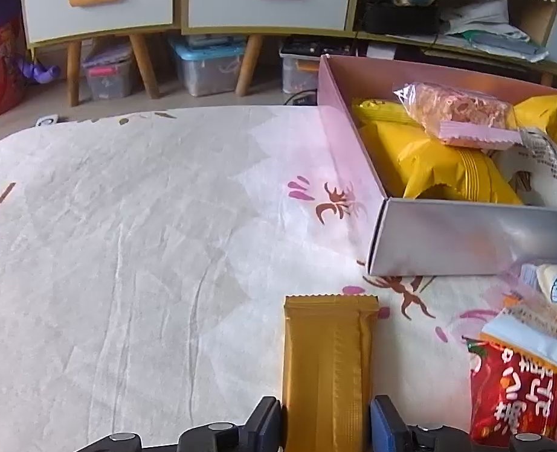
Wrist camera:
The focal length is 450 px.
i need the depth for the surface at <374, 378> 0.175 m
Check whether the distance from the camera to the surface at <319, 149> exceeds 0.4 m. No
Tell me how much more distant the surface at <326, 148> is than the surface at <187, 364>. 0.133 m
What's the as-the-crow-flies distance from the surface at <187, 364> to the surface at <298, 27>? 0.978 m
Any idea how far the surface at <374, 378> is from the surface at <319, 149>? 0.177 m
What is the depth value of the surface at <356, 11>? 0.980 m
